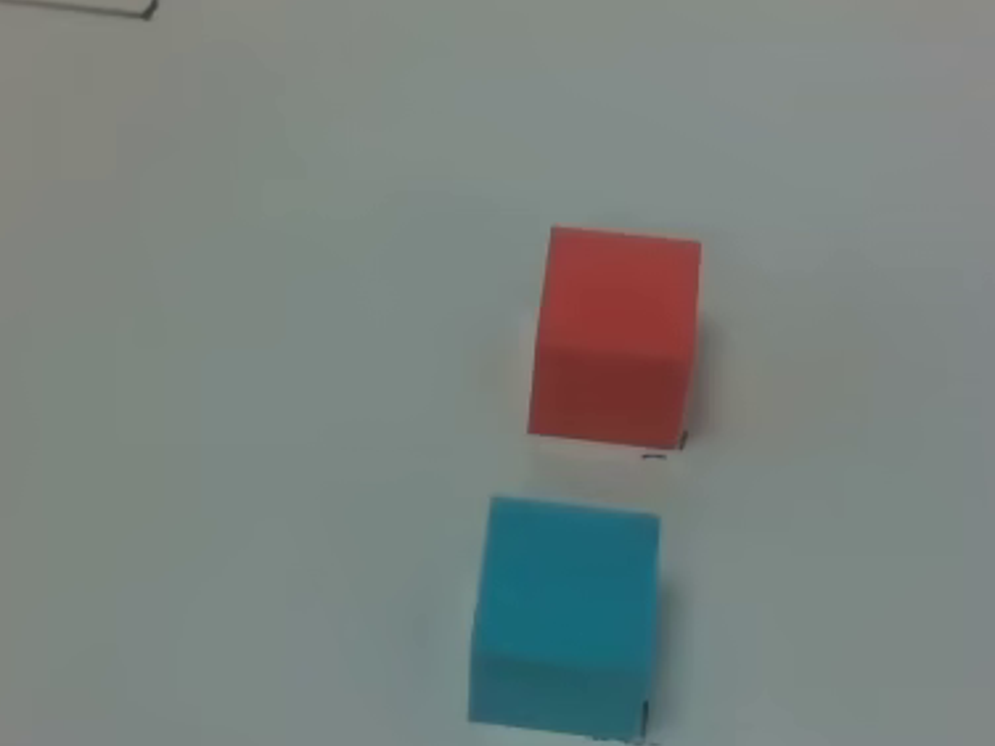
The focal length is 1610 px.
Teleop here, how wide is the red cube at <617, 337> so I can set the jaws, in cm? 4.1cm
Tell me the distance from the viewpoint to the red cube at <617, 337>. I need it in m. 0.410m
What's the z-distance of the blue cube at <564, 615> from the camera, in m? 0.368m
